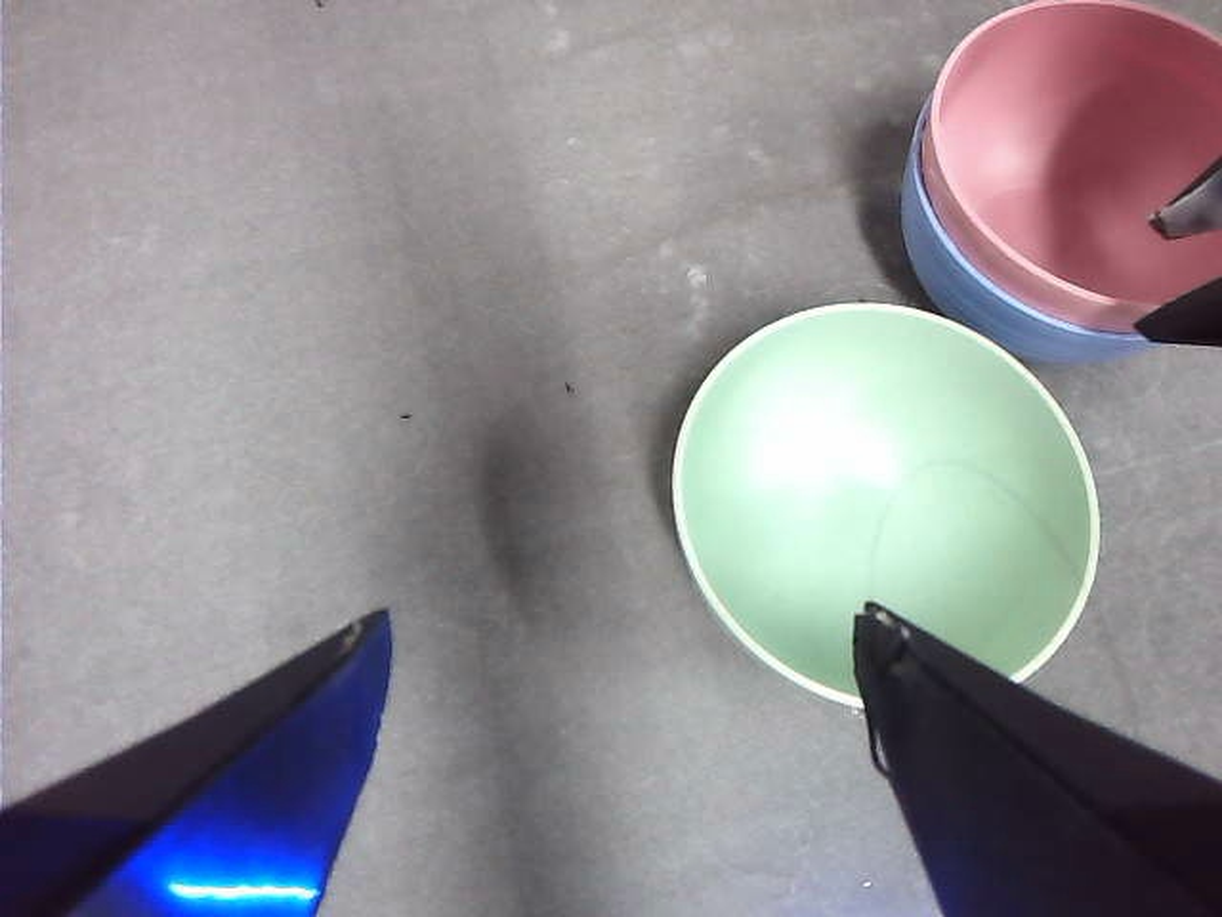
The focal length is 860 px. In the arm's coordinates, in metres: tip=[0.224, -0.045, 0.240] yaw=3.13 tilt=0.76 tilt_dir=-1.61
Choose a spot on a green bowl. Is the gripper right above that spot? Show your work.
Green bowl: at (871, 453)
Going straight down, the gripper lands at: (618, 774)
Offset right in the picture ≈ 0.109 m
Offset up in the picture ≈ 0.127 m
Picture right, in the arm's axes = (cos(yaw), sin(yaw)) = (cos(3.13), sin(3.13)) = (-1.000, 0.012)
Picture up, in the arm's axes = (-sin(yaw), cos(yaw)) = (-0.012, -1.000)
Move = offset right * picture right + offset up * picture up = 0.109 * (-1.000, 0.012) + 0.127 * (-0.012, -1.000) = (-0.111, -0.126) m
New position = tip + move = (0.224, -0.045) + (-0.111, -0.126) = (0.113, -0.171) m
Length of the move = sqrt((-0.111)^2 + (-0.126)^2) = 0.168 m
Lined up (within 0.02 m)? 0.168 >= 0.02, so no
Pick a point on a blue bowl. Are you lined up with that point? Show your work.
Blue bowl: at (961, 291)
Going straight down, the gripper lands at: (618, 774)
Offset right in the picture ≈ 0.141 m
Offset up in the picture ≈ 0.182 m
Picture right, in the arm's axes = (cos(yaw), sin(yaw)) = (cos(3.13), sin(3.13)) = (-1.000, 0.012)
Picture up, in the arm's axes = (-sin(yaw), cos(yaw)) = (-0.012, -1.000)
Move = offset right * picture right + offset up * picture up = 0.141 * (-1.000, 0.012) + 0.182 * (-0.012, -1.000) = (-0.143, -0.180) m
New position = tip + move = (0.224, -0.045) + (-0.143, -0.180) = (0.081, -0.225) m
Length of the move = sqrt((-0.143)^2 + (-0.180)^2) = 0.230 m
Lined up (within 0.02 m)? 0.230 >= 0.02, so no
